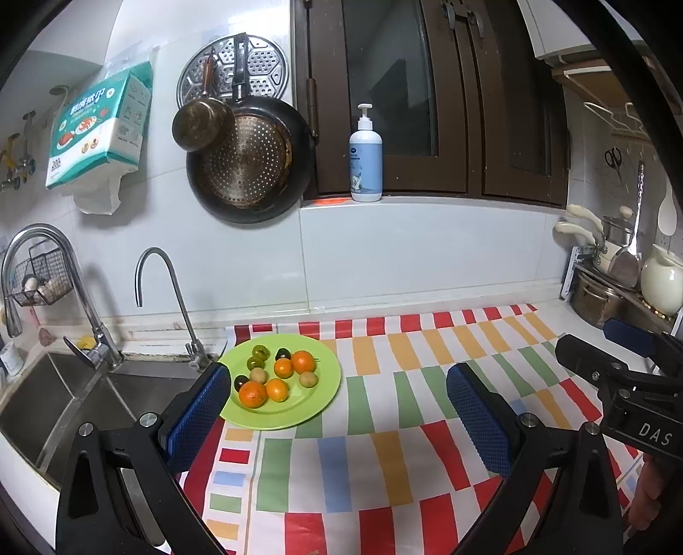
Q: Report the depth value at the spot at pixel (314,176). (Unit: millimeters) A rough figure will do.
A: 488 mm.
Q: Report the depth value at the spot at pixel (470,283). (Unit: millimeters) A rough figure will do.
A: 544 mm.
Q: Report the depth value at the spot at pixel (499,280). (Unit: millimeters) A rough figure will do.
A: 550 mm.
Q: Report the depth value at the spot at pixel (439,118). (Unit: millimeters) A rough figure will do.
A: 446 mm.
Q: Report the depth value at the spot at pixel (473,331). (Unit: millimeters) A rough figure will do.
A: 496 mm.
